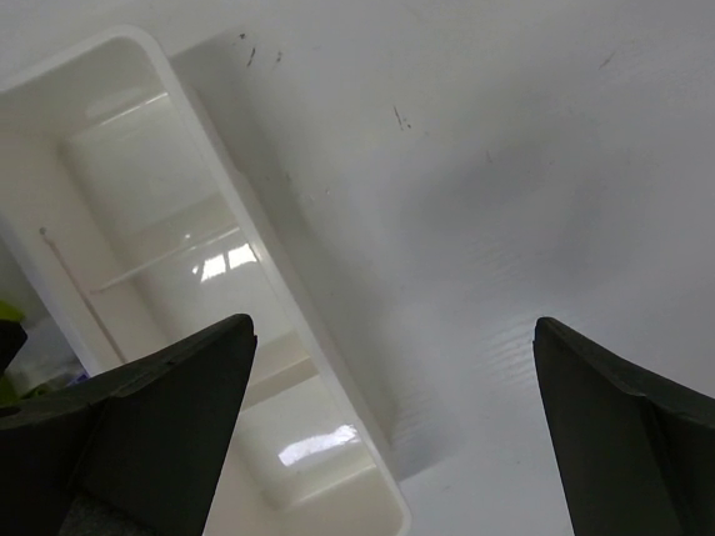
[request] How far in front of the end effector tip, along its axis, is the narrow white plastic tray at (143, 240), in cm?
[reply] 10.0 cm
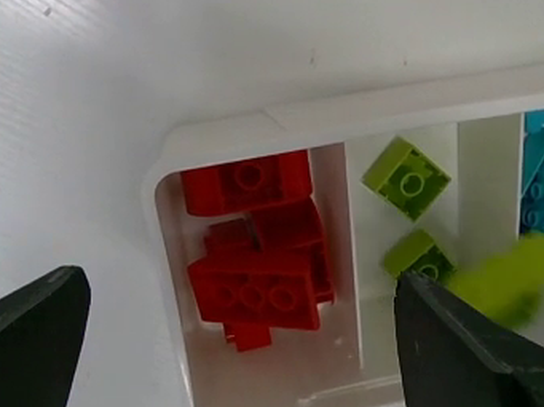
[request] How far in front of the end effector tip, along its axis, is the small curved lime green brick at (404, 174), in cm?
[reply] 14.5 cm
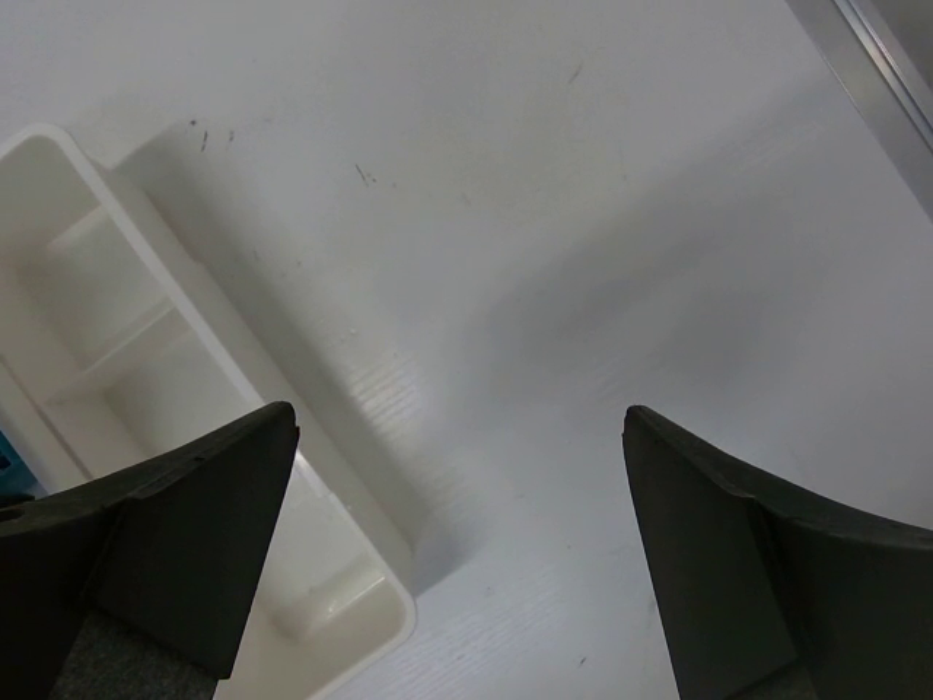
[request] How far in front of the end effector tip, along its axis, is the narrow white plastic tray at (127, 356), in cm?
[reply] 9.9 cm
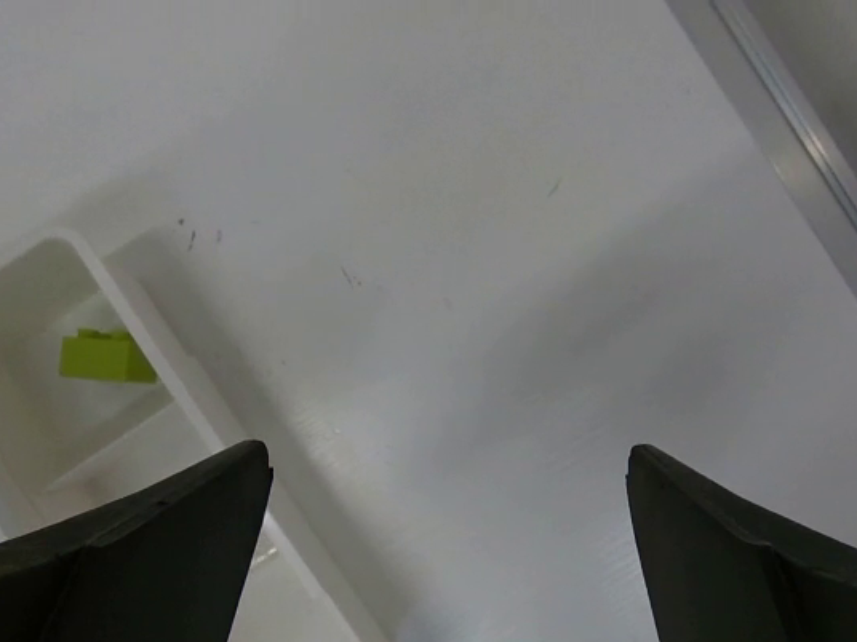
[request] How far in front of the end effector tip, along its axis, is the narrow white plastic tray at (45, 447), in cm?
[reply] 9.2 cm
